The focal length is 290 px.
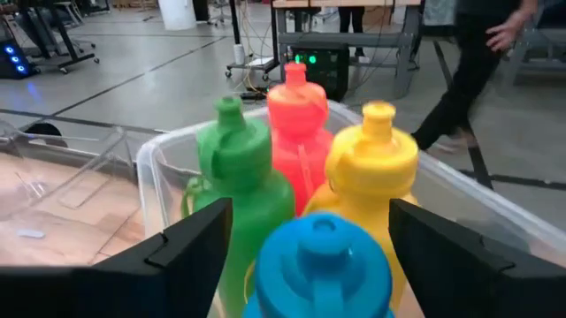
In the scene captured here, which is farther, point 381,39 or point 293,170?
point 381,39

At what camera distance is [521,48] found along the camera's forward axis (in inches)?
102.01

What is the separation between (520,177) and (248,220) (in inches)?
85.71

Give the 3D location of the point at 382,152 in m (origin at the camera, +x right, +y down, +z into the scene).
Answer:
(0.050, -0.004, 0.146)

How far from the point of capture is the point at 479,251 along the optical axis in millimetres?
65

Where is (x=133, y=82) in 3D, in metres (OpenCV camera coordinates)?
(-1.886, -0.977, 3.609)

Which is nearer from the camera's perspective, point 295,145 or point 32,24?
point 295,145

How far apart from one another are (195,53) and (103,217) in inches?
185.76

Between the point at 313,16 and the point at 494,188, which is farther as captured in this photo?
the point at 313,16

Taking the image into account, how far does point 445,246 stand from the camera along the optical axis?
0.241ft

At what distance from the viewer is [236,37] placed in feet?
11.79

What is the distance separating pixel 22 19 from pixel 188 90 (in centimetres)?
281.5

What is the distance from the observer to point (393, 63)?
316.6 centimetres

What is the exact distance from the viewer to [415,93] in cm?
288.5

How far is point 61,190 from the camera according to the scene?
44.1 cm

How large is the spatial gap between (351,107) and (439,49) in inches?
97.37

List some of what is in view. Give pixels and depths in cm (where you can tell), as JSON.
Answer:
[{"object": "orange-red", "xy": [296, 111], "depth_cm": 20.3}, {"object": "yellow bottle", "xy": [371, 163], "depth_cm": 14.5}, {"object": "blue bottle", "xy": [323, 256]}]

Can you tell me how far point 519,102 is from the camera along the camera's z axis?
2.61m
